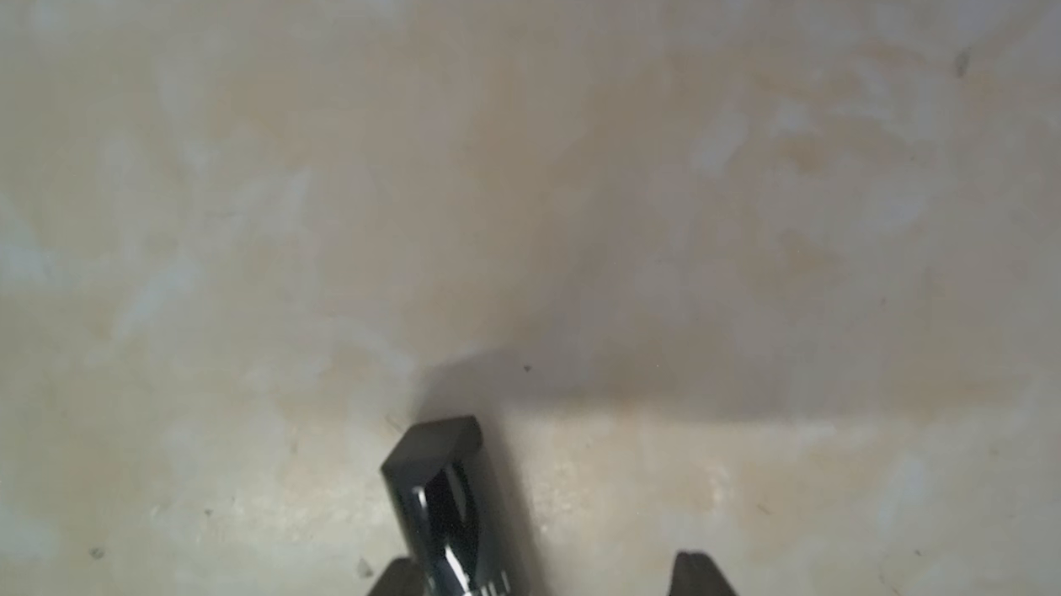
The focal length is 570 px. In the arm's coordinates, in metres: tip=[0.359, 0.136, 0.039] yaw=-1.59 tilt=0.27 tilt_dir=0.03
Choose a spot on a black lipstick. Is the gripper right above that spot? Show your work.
Black lipstick: pixel (471, 569)
Spot straight below the gripper: (551, 478)
Error right in the image ≈ -0.014 m
Error up in the image ≈ -0.007 m
Image right, in the arm's axes = (cos(yaw), sin(yaw)) = (cos(-1.59), sin(-1.59)) = (-0.019, -1.000)
Image up, in the arm's axes = (-sin(yaw), cos(yaw)) = (1.000, -0.019)
Move = error right × image right + error up × image up = -0.014 × (-0.019, -1.000) + (-0.007) × (1.000, -0.019) = (-0.007, 0.014) m
Target = tip + move = (0.359, 0.136) + (-0.007, 0.014) = (0.352, 0.150) m
Length of the move = √((-0.007)² + 0.014²) = 0.016 m
Lined up (within 0.02 m)? 0.016 < 0.02, so yes
